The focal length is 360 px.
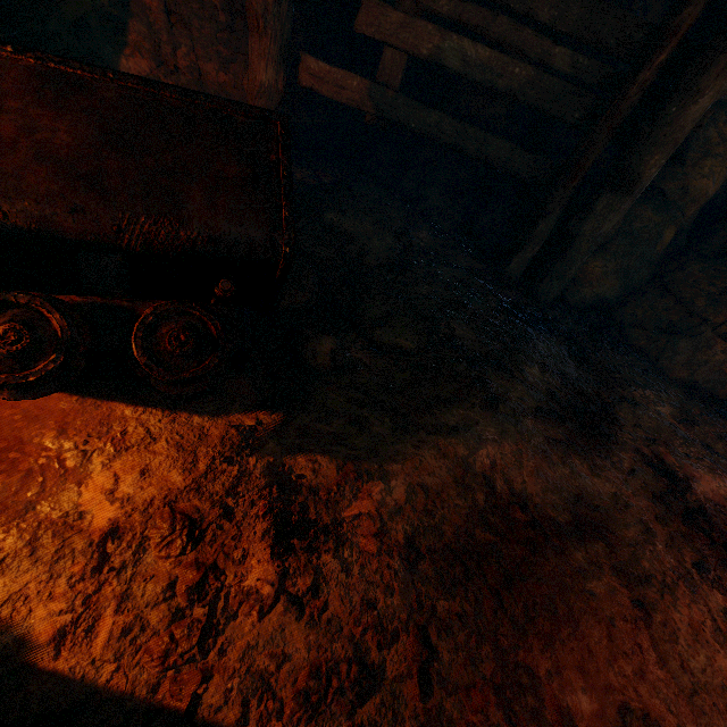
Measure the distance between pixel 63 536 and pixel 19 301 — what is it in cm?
96

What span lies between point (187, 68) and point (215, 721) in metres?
5.33

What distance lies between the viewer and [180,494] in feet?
5.60

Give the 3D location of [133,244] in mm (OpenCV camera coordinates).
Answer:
(-983, -507, 1553)

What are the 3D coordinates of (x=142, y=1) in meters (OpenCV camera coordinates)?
(-2.17, -3.56, 3.57)

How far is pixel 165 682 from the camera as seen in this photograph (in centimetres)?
127

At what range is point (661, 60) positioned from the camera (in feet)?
8.82

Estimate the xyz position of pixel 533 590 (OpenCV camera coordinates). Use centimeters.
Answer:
(89, 118, 190)

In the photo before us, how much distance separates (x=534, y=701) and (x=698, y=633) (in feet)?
3.74

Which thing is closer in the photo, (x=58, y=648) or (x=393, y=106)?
(x=58, y=648)

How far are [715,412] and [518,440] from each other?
8.90ft

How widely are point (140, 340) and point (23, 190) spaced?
67cm

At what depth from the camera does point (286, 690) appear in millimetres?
1341

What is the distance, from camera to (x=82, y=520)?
1544mm

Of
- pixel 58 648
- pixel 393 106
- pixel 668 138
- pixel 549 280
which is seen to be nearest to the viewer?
pixel 58 648

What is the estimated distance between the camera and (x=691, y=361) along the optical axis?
3.78 metres

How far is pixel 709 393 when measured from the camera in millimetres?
3840

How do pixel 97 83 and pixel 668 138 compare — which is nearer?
pixel 97 83

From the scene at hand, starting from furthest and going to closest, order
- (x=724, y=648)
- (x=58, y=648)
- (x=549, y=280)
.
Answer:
(x=549, y=280)
(x=724, y=648)
(x=58, y=648)

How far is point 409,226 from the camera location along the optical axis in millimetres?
4215

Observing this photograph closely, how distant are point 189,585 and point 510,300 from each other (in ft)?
12.1

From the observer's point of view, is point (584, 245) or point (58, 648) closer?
point (58, 648)

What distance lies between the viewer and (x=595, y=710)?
1610 mm
